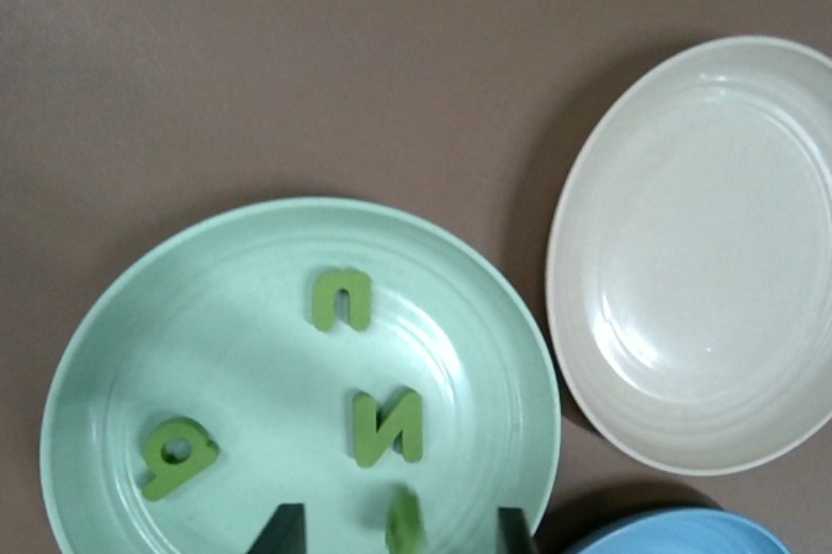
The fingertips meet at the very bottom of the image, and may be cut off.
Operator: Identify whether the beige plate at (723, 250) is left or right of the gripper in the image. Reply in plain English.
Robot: From what I can see, right.
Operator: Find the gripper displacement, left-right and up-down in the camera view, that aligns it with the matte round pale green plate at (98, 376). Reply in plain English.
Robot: Needs 4.4 inches to the left and 1.7 inches up to point at the matte round pale green plate at (98, 376).
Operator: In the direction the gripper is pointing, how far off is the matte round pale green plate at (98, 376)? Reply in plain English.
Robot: Close to 1.7 inches.
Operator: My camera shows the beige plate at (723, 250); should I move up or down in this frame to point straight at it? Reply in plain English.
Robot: Direction: up.
